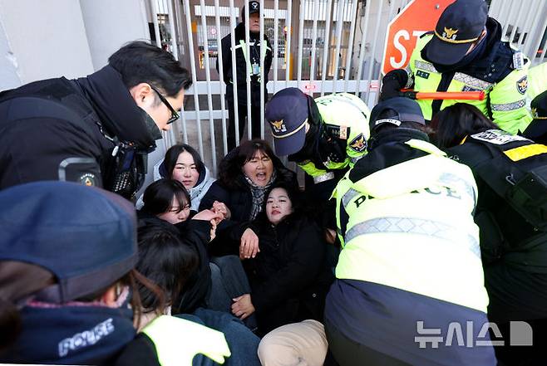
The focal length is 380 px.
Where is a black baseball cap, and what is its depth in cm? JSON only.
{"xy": [288, 119], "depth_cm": 139.4}
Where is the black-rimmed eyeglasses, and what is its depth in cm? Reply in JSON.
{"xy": [168, 105], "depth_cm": 103.1}
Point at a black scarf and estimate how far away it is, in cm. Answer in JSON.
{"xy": [118, 109], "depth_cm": 93.4}
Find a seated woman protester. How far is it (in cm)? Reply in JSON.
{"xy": [285, 265], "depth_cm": 146.3}
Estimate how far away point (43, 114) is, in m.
0.781
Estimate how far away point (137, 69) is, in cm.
98.2
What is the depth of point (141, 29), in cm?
162.0
